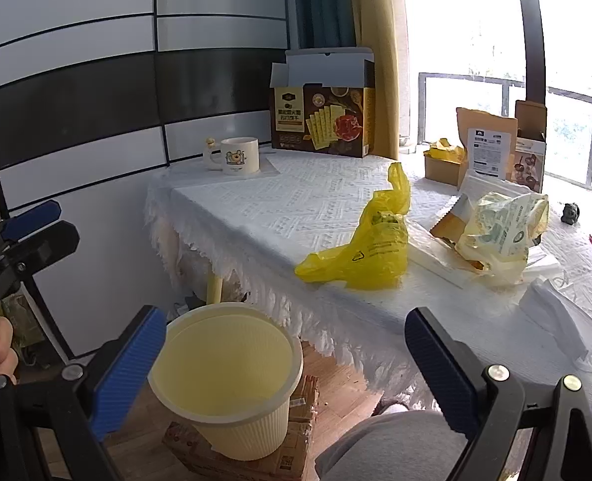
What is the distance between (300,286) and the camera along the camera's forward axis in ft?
1.234

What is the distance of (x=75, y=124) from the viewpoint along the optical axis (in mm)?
661

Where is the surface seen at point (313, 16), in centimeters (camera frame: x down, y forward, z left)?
(-79.6, 87.0, -7.2)

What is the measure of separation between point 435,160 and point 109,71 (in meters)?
0.933

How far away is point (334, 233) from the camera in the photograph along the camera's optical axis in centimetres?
45.0

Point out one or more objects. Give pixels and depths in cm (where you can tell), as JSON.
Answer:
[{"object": "kraft paper pouch", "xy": [485, 146], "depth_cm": 52.5}, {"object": "white cartoon mug", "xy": [237, 156], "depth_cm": 72.7}, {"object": "pale yellow printed wrapper", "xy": [501, 237], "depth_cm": 26.7}, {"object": "white lace tablecloth", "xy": [279, 195]}, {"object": "crumpled yellow plastic bag", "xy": [365, 242], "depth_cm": 32.3}, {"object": "pale yellow ribbed plastic wastebasket", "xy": [229, 381], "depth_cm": 49.8}]

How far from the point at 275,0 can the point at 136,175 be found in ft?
2.796

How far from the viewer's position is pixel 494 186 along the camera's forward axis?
39.3 cm

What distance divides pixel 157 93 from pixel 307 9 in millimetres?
636

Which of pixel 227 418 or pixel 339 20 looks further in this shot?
pixel 339 20

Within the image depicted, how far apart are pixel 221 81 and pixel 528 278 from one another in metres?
1.028

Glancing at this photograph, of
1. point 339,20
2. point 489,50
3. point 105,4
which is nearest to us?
point 105,4

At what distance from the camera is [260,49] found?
97.2cm

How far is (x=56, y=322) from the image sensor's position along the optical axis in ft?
2.632

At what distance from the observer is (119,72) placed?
68.8 centimetres

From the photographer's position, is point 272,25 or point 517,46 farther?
point 517,46

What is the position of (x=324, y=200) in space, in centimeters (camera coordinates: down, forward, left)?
(-7.5, 57.2, -5.3)

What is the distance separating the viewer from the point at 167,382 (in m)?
0.397
